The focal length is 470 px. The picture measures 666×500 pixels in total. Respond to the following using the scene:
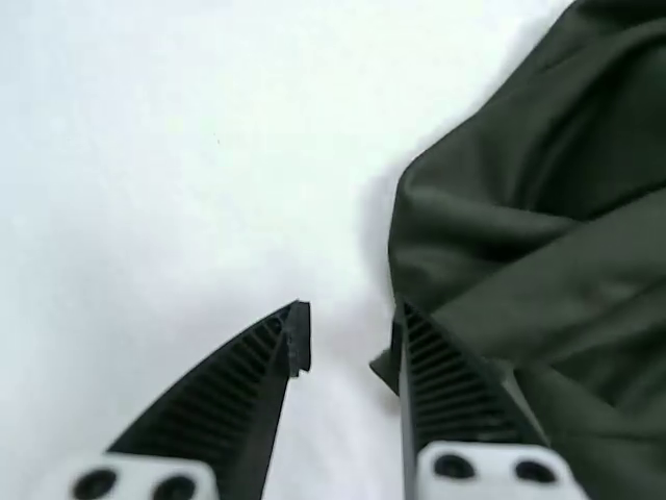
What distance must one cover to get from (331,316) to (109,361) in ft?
0.337

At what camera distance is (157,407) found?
8.9 cm

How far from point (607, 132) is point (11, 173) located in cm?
24.8

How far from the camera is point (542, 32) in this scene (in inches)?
6.61

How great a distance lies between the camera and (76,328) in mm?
211

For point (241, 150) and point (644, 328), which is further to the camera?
point (241, 150)

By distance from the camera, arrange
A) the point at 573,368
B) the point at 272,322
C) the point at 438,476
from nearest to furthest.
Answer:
the point at 438,476, the point at 272,322, the point at 573,368

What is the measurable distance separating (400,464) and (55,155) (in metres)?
0.198

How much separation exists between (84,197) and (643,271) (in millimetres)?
216

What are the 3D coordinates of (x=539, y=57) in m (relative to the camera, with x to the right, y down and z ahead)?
(0.072, -0.066, 0.163)

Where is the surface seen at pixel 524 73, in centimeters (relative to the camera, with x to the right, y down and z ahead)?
(6.7, -6.2, 16.5)

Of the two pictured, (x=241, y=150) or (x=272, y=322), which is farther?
(x=241, y=150)

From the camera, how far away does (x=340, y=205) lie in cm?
18.5

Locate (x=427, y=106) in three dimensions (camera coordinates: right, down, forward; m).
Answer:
(0.035, -0.054, 0.177)

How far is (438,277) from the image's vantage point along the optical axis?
168mm

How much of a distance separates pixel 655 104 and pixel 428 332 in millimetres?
110

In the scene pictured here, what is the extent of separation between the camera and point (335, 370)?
7.35 inches

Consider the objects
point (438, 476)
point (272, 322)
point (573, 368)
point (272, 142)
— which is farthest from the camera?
point (272, 142)

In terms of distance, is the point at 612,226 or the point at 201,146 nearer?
the point at 612,226

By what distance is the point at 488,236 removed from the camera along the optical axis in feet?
0.528

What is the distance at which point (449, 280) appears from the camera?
16.7 centimetres

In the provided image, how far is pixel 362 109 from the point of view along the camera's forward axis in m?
0.182

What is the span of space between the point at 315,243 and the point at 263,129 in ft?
0.167
